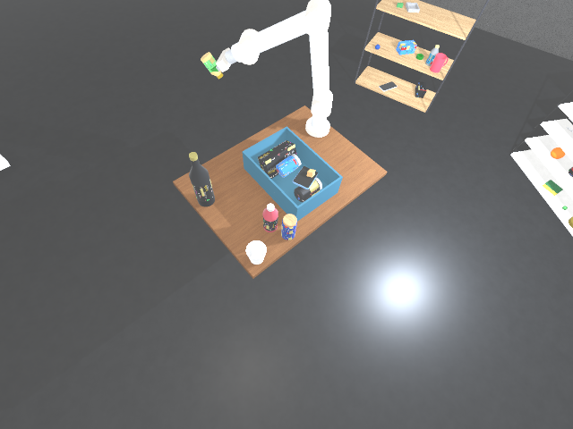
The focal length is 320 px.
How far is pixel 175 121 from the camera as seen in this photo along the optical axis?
2515 millimetres

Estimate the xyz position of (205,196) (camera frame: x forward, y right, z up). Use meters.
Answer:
(1.334, -0.340, 0.077)

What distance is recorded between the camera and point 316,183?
141.1 centimetres

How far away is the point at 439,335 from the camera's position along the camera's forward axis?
1.79 m

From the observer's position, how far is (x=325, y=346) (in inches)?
67.97

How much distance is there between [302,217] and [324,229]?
725mm

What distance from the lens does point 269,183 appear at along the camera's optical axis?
1.37 m

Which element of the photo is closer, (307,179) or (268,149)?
(307,179)

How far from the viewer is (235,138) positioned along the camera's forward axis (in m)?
2.45

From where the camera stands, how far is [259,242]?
1.25 m

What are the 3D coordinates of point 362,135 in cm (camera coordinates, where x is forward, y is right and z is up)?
(254.2, 60.5, 63.4)

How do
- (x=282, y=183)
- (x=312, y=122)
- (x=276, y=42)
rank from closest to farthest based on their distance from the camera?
1. (x=276, y=42)
2. (x=282, y=183)
3. (x=312, y=122)

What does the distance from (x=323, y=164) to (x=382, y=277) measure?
35.77 inches

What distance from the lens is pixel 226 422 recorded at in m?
1.53

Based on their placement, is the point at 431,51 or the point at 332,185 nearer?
the point at 332,185

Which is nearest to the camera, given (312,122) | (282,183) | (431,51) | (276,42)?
(276,42)

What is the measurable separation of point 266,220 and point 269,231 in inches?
3.38

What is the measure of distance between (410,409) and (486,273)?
3.157 feet

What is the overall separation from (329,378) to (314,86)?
1450 millimetres

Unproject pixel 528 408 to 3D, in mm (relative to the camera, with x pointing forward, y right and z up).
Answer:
(1625, 1239, -996)

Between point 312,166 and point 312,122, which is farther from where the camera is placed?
point 312,122

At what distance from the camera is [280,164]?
1.41 meters

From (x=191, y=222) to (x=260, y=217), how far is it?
33.18 inches
